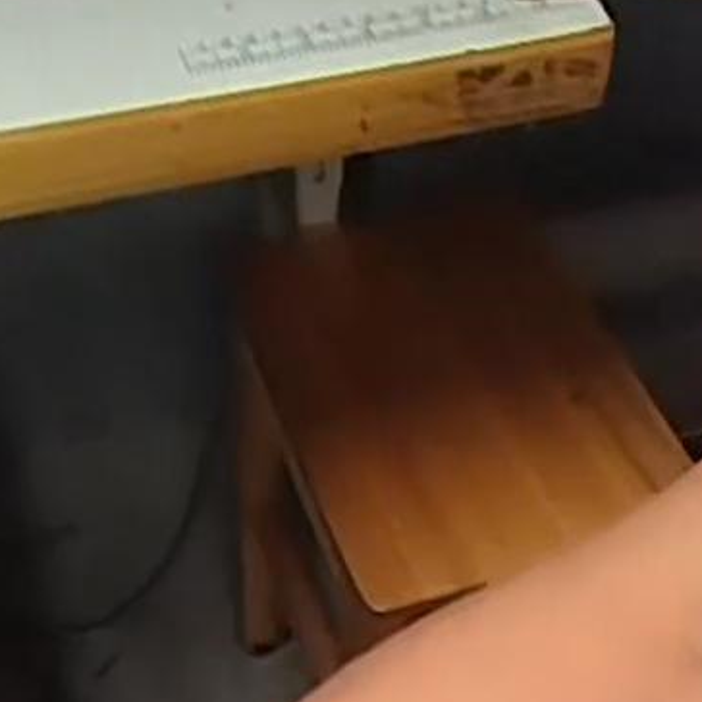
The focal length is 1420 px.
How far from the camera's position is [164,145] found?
55.0cm

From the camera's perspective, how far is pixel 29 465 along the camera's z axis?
4.310ft

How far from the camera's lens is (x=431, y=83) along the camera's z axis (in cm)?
57.2

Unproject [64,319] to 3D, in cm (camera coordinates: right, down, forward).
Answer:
(-26.4, -2.9, 131.5)

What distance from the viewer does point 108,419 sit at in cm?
136.5

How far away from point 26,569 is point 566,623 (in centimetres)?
108.6

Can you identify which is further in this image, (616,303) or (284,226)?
(616,303)

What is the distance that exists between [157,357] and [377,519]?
1.960 feet

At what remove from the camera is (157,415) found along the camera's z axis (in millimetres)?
1391

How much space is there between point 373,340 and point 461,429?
83 mm

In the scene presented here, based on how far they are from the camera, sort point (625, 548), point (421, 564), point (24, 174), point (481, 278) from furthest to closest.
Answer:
point (481, 278)
point (421, 564)
point (24, 174)
point (625, 548)

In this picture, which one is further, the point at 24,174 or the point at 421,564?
the point at 421,564

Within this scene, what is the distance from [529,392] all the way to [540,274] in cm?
12.9

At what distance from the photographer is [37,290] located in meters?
1.29

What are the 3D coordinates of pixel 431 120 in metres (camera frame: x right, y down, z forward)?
(0.032, -0.092, 0.586)

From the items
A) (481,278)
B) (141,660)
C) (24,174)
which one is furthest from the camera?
(141,660)

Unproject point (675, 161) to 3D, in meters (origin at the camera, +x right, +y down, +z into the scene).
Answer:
(0.294, -0.170, 1.310)

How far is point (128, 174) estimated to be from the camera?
1.815ft

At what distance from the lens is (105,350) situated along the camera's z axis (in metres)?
1.35

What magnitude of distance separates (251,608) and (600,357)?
0.49m

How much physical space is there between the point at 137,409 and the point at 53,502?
0.13 meters

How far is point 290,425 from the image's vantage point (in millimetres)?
848

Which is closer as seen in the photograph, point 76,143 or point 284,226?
point 76,143
